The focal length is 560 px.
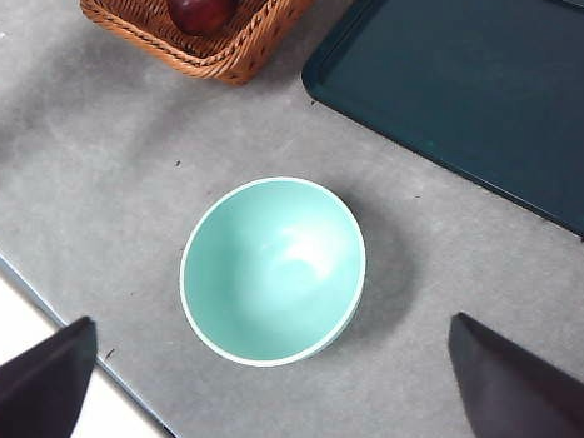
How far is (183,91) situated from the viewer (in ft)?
1.622

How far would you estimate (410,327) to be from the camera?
362mm

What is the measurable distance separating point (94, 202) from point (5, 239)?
0.289 feet

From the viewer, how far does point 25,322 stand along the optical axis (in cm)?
44.4

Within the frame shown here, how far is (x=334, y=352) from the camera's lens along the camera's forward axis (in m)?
0.370

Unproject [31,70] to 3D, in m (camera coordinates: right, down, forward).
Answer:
(-0.265, -0.151, 0.564)

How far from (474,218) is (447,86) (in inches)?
4.12

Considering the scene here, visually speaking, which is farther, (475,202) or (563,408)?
(475,202)

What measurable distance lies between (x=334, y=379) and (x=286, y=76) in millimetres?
246

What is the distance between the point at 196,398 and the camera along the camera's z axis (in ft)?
1.260

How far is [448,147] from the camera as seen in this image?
397 mm

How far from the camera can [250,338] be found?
0.358 meters

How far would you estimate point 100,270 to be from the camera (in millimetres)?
445

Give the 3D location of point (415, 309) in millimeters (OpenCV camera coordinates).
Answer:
(79, 58, 365)

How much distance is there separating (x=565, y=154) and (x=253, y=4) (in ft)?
0.943

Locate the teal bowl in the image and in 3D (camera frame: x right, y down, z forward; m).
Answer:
(274,270), at (-0.012, 0.037, 0.402)

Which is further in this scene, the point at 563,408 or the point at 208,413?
the point at 208,413

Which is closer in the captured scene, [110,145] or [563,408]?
[563,408]
